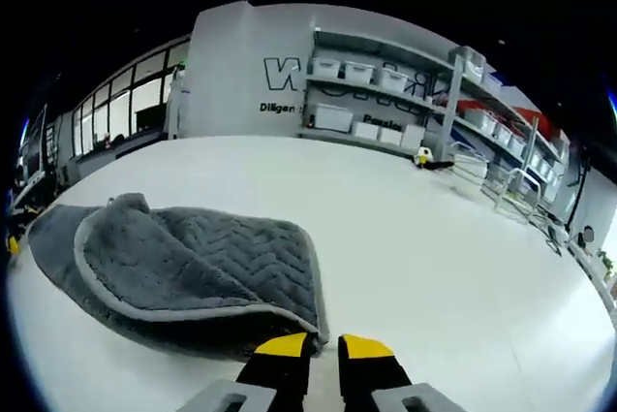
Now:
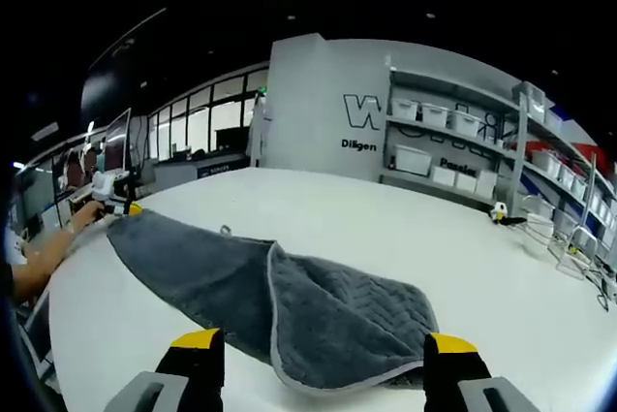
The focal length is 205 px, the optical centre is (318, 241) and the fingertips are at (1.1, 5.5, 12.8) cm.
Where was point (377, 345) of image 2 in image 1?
[213, 292]
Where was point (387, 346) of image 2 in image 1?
[227, 294]
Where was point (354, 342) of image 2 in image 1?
[182, 286]
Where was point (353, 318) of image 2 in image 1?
[187, 259]
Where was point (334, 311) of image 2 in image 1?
[167, 253]
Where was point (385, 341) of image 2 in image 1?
[225, 289]
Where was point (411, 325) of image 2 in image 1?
[274, 269]
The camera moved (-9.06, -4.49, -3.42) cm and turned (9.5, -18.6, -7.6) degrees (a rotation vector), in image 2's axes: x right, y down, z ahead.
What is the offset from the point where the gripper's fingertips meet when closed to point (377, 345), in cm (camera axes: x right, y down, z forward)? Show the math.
Match in image 1: (213, 292)
Lens distortion: too large to triangulate
Depth ≈ 16.6 cm
Right of the camera ≈ 5.4 cm
Down from the camera ≈ 9.6 cm
Offset = (right, down, depth) − fingertips = (5.4, 9.6, 16.6) − (1.1, 5.5, 12.8) = (4.3, 4.1, 3.8) cm
Would closing now pinch that exact spot? no
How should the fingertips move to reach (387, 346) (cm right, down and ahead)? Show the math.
Match in image 1: (227, 294)
Lens distortion: too large to triangulate
Depth ≈ 16.6 cm
Right of the camera ≈ 6.5 cm
Down from the camera ≈ 9.8 cm
Offset = (right, down, depth) − fingertips = (6.5, 9.8, 16.6) − (1.1, 5.5, 12.8) = (5.4, 4.3, 3.8) cm
Would closing now pinch that exact spot? no
